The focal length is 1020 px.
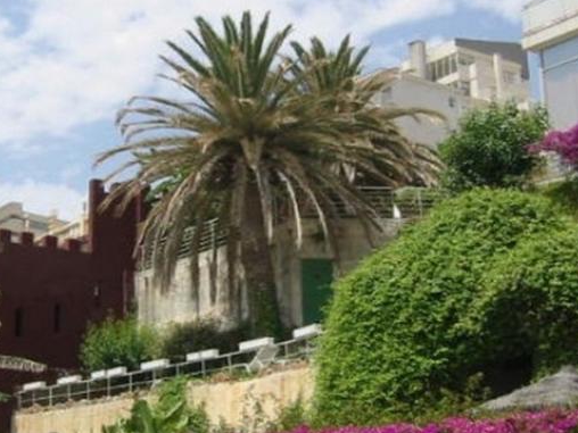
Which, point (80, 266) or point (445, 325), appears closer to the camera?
point (445, 325)

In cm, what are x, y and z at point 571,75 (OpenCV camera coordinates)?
(657, -327, 2426)

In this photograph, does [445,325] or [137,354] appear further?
[137,354]

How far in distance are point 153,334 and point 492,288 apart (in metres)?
15.2

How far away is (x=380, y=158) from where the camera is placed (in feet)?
85.1

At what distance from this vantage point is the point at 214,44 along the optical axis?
2490 cm

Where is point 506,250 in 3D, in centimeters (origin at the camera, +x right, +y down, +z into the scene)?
(335, 53, 1582)

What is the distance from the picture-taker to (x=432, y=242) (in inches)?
642

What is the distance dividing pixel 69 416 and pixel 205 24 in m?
10.5

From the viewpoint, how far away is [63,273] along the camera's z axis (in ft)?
106

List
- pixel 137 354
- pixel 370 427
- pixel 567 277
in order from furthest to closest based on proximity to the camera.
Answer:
1. pixel 137 354
2. pixel 567 277
3. pixel 370 427

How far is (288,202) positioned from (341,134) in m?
2.21

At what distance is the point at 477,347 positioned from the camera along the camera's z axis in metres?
15.4

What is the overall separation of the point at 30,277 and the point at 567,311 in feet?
70.5

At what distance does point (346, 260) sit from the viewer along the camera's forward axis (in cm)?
2528

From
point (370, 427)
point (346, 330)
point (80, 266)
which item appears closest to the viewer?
point (370, 427)

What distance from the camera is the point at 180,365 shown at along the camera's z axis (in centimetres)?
2352

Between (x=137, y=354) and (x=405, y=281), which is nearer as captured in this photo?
(x=405, y=281)

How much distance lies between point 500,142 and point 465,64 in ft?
175

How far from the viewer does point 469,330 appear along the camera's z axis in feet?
49.8

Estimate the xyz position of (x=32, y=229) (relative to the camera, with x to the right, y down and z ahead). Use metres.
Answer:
(-15.14, 0.72, 59.51)

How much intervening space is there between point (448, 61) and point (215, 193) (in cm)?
5372

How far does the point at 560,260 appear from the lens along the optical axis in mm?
13890
